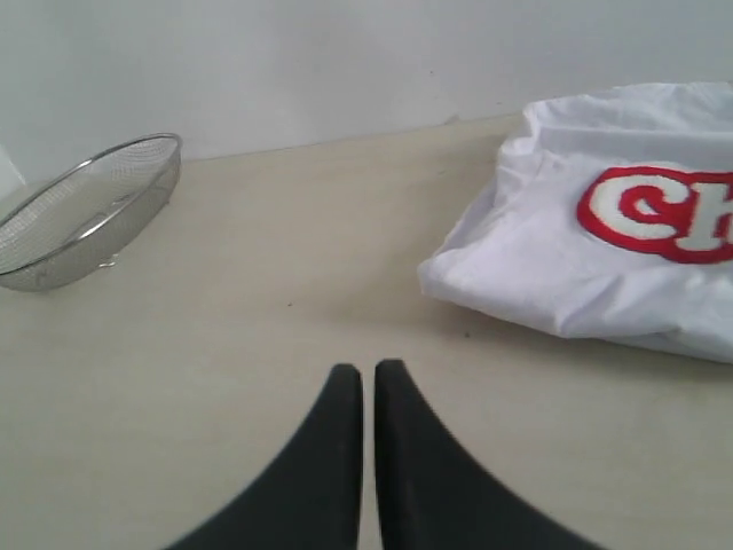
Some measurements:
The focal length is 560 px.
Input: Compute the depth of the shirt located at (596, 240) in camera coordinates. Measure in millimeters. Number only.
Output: 406
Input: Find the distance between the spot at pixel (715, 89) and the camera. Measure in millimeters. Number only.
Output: 493
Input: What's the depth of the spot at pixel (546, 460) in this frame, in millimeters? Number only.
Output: 305
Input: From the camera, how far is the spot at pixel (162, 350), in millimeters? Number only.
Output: 494
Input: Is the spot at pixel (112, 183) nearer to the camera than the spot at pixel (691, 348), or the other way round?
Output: spot at pixel (691, 348)
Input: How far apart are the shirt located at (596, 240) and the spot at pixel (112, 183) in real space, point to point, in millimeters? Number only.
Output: 704
